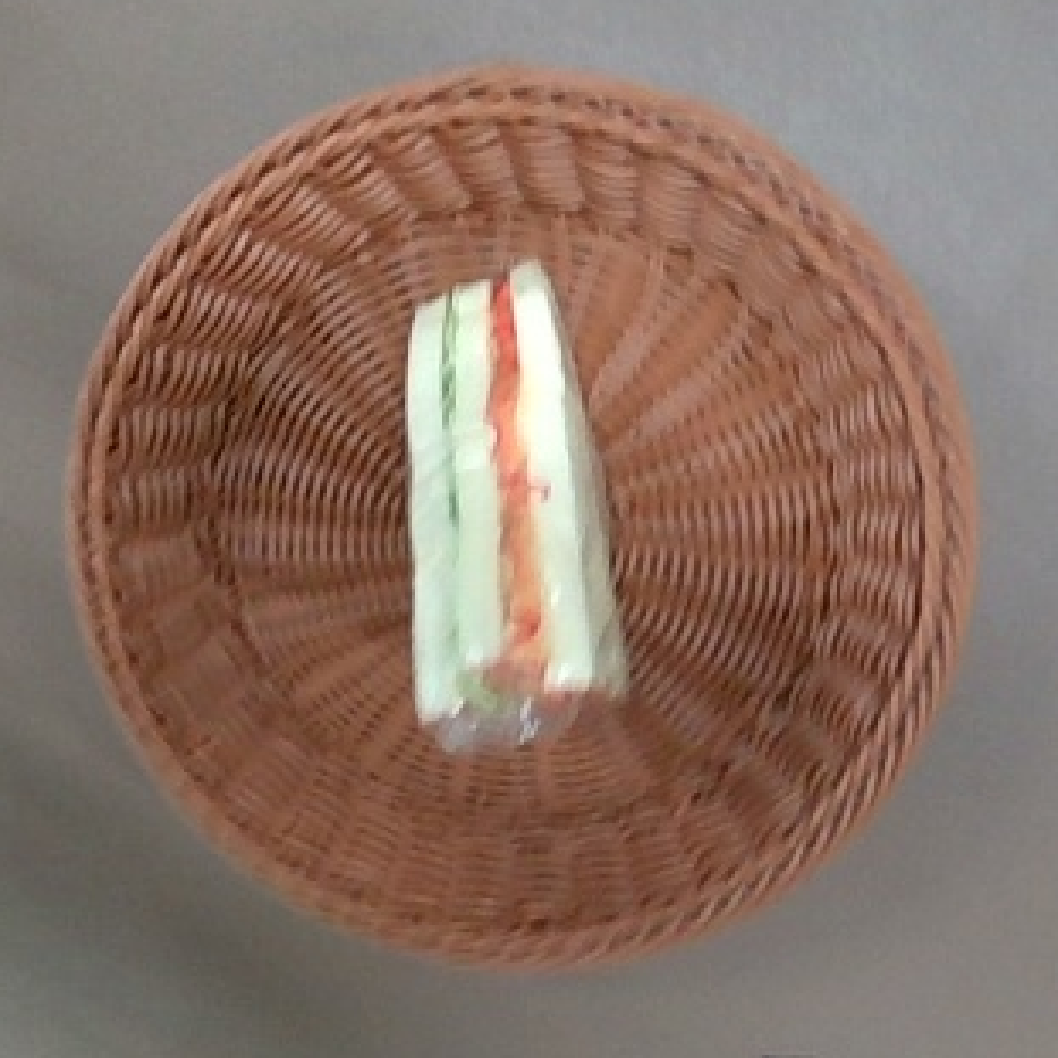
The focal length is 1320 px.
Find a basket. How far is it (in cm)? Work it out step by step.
Location: (811, 743)
Endpoints: (78, 429), (968, 608)
Apparent size = √((968 - 78)² + (608 - 429)²) = 908 px
True size ≈ 29.0 cm
Distance from the camera = focal length × true size / apparent size = 1320 × 29.0 / 908 = 42.2 cm
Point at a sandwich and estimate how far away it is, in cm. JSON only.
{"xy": [505, 511], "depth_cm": 37.7}
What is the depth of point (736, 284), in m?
0.43
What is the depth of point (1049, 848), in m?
0.48
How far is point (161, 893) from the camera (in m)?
0.54
